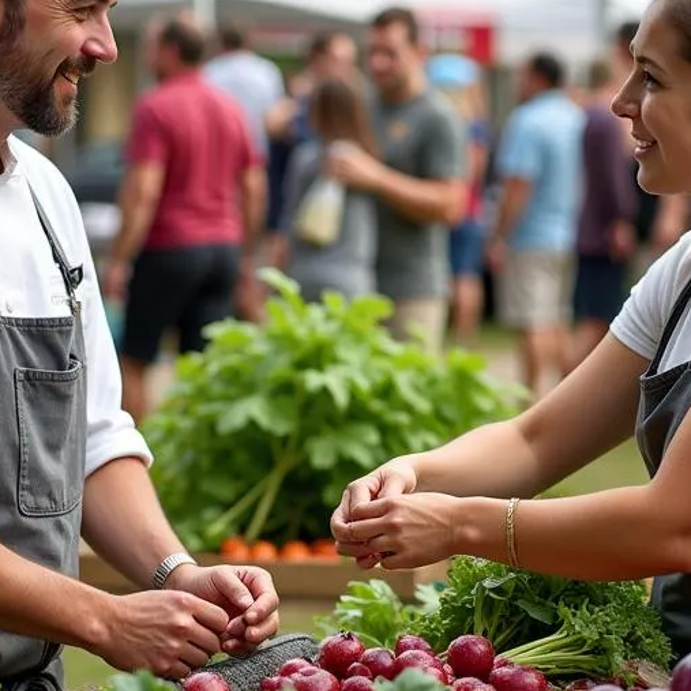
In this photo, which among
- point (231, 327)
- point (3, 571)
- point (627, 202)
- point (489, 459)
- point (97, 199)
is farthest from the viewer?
point (97, 199)

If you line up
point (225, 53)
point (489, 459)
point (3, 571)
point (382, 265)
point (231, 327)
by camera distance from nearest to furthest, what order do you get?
1. point (3, 571)
2. point (489, 459)
3. point (231, 327)
4. point (382, 265)
5. point (225, 53)

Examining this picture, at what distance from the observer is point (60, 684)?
2.99 metres

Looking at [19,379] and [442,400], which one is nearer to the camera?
[19,379]

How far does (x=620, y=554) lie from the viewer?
8.50 ft

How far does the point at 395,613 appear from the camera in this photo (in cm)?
314

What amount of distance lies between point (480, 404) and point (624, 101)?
9.52ft

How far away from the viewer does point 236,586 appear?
2903mm

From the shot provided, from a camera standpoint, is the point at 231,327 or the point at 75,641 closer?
the point at 75,641

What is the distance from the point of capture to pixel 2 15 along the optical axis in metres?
2.82

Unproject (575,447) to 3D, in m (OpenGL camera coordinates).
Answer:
(0.36, -0.16, -3.16)

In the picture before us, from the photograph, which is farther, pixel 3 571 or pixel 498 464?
pixel 498 464

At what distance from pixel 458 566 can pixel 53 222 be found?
2.60 feet

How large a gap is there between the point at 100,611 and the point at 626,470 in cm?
789

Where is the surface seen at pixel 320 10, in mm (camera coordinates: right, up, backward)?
(-179, 2439, -14972)

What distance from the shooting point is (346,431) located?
5.32m

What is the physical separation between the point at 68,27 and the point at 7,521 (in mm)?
687

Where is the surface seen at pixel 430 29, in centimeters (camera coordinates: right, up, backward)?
(82, 308, -2005)

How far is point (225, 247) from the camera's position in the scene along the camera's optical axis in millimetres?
9352

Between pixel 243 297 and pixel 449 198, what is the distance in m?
5.31

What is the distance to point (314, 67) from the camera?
1278 centimetres

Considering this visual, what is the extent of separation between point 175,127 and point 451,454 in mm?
6176

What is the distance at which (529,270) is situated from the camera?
11.8m
